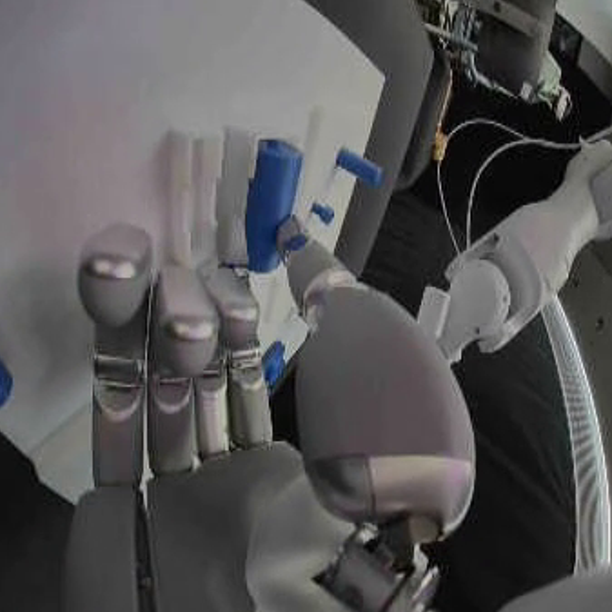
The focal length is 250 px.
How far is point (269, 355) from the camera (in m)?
0.308
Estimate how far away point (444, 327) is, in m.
0.261
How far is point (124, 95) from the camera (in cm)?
6.4
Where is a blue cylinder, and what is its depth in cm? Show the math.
Pixel: (267, 206)
Edge pixels: (248, 201), (290, 211)
Apparent size = sqrt((290 - 248)^2 + (211 - 201)^2) = 43 px
Actual size: about 2.2 cm
Distance = focal length * actual size / apparent size = 250 * 2.2 / 43 = 12.8 cm
